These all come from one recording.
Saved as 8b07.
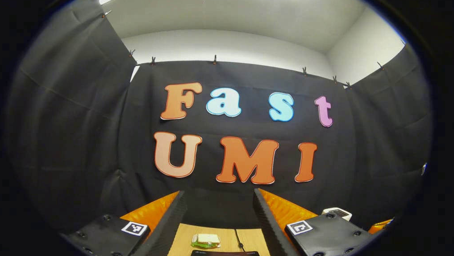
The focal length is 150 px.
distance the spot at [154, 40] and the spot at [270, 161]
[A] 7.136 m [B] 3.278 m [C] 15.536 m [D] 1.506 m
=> B
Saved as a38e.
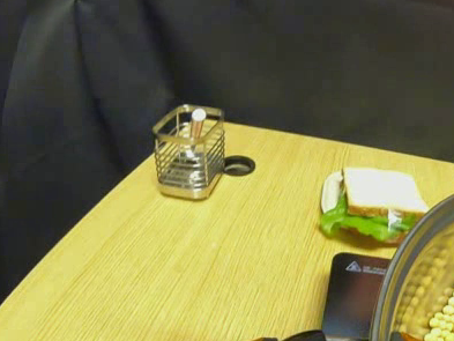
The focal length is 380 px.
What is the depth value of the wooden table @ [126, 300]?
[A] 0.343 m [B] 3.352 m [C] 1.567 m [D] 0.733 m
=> A
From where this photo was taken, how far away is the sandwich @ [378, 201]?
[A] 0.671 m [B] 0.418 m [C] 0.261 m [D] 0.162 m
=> B
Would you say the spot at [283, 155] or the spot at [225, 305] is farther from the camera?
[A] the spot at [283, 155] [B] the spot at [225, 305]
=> A
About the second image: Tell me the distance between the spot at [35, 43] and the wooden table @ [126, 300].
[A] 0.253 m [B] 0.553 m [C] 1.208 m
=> B
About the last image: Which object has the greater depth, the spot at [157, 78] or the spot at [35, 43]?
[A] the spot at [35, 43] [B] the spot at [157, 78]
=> B
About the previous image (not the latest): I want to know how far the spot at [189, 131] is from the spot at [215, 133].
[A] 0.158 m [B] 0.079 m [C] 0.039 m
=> A
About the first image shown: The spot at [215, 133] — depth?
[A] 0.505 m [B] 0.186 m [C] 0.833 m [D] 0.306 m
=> C
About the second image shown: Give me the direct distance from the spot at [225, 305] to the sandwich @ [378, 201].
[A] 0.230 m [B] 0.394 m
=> A
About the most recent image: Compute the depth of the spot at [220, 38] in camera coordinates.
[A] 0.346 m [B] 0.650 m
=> B
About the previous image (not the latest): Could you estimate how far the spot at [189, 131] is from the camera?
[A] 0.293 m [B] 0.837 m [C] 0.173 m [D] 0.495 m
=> B
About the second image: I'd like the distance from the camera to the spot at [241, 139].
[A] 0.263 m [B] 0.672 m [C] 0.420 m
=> B
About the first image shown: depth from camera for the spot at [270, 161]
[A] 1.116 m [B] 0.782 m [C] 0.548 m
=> B
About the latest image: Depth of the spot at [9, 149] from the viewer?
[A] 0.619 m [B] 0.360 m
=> A
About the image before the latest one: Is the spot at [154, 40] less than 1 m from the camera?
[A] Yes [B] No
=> B
